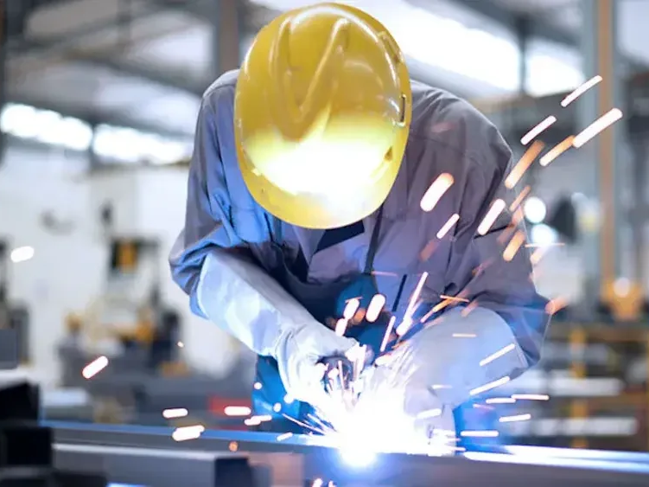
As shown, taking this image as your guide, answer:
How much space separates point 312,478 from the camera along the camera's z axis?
4.70 feet

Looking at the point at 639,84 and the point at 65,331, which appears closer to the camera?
the point at 65,331

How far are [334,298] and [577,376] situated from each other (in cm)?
562

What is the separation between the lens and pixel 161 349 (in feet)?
24.7

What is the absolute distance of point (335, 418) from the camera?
1.78 metres

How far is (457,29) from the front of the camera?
1139cm

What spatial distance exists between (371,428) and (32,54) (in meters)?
11.3

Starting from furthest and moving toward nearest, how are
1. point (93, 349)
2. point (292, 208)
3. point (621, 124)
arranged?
point (621, 124) > point (93, 349) > point (292, 208)

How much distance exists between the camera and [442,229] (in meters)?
1.89

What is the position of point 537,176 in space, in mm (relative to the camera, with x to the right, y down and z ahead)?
(2488, -786, 11720)

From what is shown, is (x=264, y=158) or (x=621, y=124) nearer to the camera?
(x=264, y=158)

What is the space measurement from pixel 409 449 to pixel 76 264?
726 centimetres

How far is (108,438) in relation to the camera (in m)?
1.78

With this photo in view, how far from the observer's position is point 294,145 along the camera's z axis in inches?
62.0

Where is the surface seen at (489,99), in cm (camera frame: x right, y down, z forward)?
(159, -139, 973)

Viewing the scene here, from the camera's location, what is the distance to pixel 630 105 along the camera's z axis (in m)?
11.0

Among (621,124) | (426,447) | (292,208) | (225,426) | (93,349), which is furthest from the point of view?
(621,124)

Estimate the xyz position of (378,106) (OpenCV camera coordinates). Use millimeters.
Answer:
(84, -215, 1589)

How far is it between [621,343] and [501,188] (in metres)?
6.18

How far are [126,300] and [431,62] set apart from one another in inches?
226

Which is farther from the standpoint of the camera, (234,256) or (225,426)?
(225,426)

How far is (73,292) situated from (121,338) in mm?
937

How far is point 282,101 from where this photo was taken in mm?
1586
